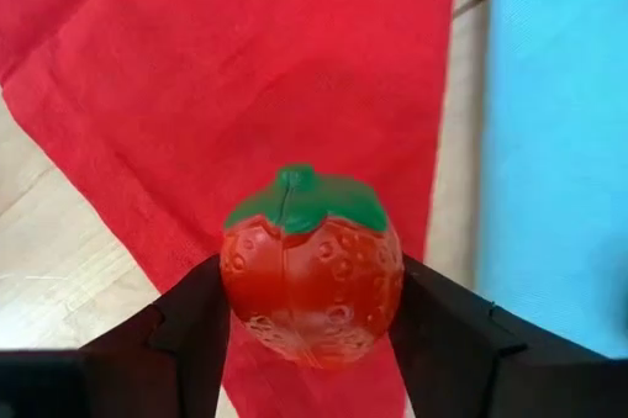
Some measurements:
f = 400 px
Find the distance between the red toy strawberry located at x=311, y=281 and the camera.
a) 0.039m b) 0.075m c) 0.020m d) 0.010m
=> b)
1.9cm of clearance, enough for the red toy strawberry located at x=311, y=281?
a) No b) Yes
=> a)
